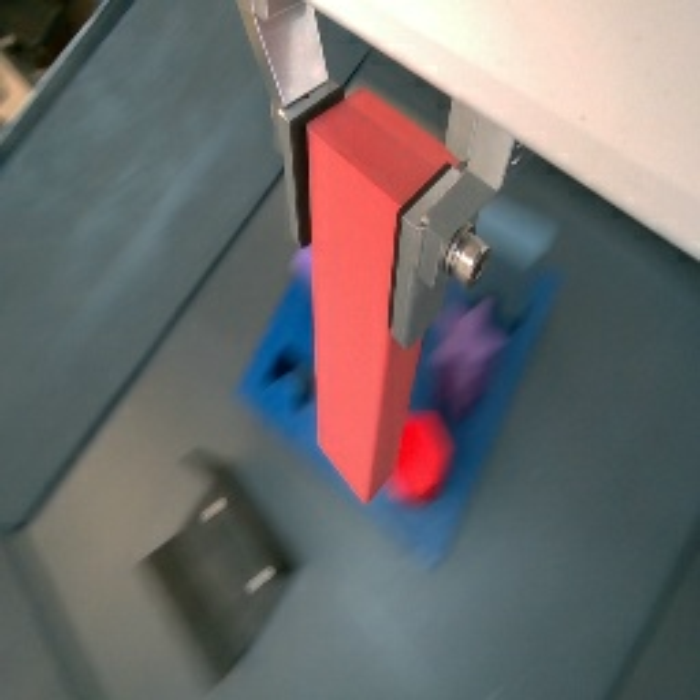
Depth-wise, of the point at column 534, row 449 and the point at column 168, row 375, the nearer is the point at column 534, row 449.
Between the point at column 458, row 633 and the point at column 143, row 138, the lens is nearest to the point at column 458, row 633.
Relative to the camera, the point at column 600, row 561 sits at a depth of 15 inches.
